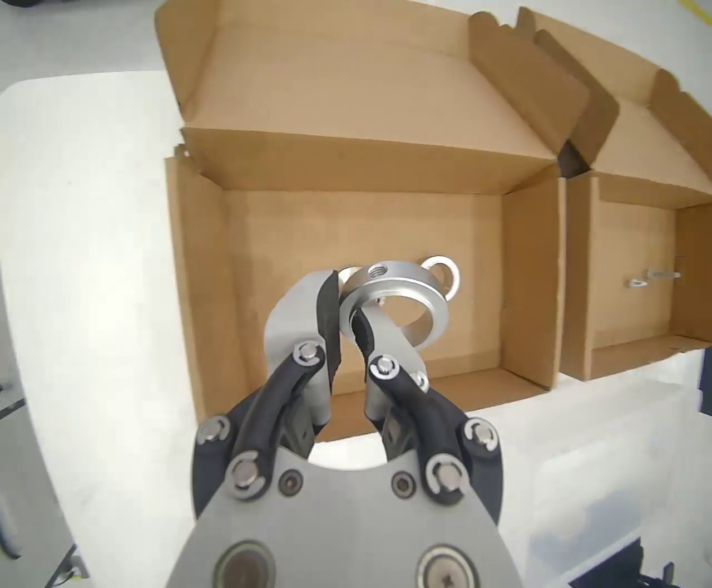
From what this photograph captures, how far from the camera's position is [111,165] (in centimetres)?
20.9

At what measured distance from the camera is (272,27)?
0.271 m

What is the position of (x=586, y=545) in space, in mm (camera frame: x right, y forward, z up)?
(428, 414, -445)

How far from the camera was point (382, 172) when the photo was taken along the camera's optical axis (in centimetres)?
23.2

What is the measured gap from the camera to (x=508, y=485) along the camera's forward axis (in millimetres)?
345

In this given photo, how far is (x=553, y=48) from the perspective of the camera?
26.1cm

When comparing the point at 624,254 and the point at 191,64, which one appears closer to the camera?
the point at 191,64

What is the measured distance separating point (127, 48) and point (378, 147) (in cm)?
22.8

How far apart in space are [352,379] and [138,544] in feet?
0.909

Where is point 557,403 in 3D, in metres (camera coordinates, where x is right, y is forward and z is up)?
(0.290, 0.351, -0.145)

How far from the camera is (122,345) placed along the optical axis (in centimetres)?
22.3

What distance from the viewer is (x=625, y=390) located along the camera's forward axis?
388 millimetres

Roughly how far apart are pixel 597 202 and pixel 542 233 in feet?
0.201

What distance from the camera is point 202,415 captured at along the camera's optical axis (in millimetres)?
178

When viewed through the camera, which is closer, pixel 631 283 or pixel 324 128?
pixel 324 128

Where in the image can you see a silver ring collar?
(397,290)

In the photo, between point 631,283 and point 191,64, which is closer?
point 191,64

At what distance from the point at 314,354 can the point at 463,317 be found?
25.4 centimetres
